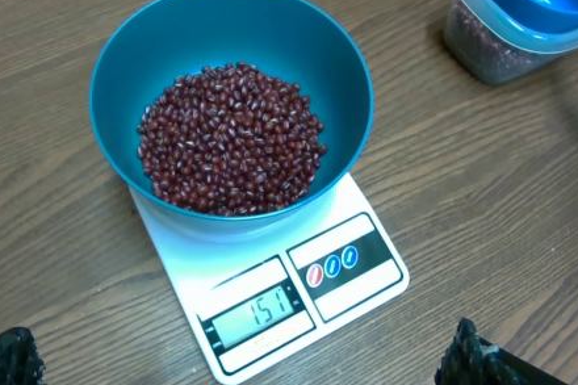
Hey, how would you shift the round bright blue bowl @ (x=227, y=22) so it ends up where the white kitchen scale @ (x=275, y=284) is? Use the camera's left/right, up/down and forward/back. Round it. Right by 0.03 m / down by 0.18 m / back by 0.01 m
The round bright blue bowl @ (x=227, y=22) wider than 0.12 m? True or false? True
